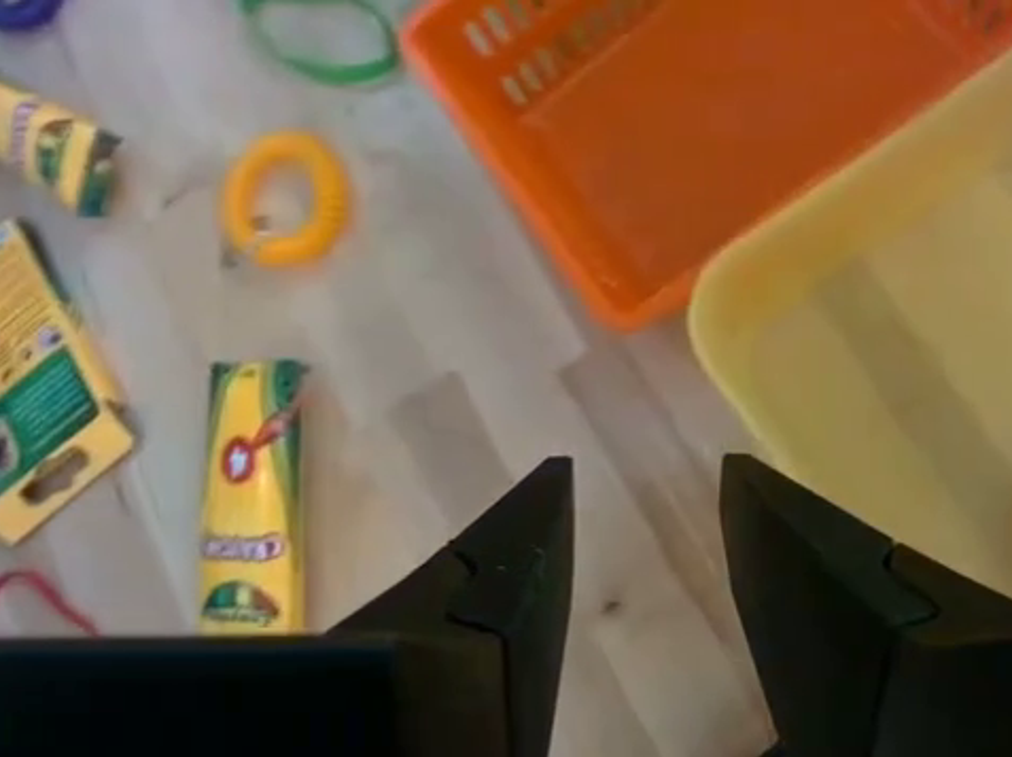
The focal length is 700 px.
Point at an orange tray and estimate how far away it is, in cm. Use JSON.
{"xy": [656, 113], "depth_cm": 22.9}
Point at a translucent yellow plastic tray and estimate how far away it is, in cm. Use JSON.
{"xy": [996, 306], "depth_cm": 20.1}
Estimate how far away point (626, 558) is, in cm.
21.7
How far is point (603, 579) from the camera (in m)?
0.217
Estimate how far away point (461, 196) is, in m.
0.245
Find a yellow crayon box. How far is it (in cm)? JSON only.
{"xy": [251, 501], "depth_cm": 22.5}
